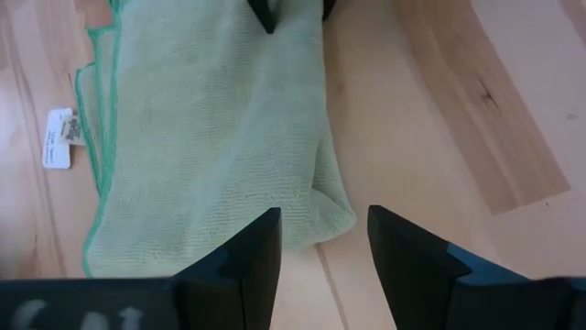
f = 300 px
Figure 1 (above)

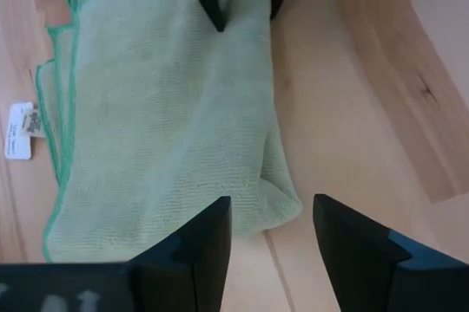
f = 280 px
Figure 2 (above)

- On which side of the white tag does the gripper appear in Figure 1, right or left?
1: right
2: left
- 1
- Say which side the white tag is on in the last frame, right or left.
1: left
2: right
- 1
